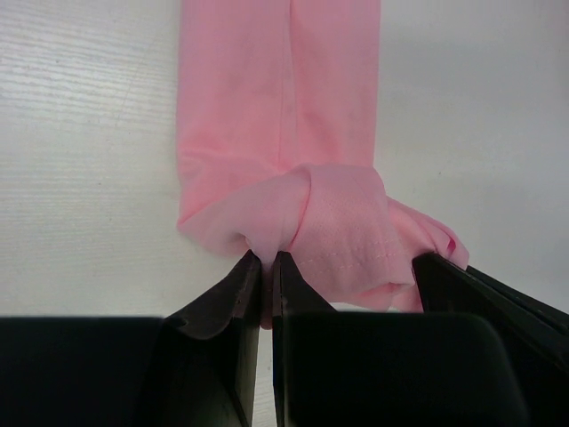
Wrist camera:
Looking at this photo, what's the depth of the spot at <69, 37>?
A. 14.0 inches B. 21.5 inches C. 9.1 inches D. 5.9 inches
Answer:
C. 9.1 inches
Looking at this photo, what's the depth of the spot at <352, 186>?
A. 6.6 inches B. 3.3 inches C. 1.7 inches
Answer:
A. 6.6 inches
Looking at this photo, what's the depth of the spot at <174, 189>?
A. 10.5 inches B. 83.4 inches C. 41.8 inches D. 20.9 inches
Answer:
A. 10.5 inches
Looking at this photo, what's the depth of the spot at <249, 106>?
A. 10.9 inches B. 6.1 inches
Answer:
A. 10.9 inches
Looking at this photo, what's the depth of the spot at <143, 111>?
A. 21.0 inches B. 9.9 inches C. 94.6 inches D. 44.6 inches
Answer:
B. 9.9 inches
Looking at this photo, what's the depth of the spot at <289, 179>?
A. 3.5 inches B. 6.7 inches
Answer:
B. 6.7 inches
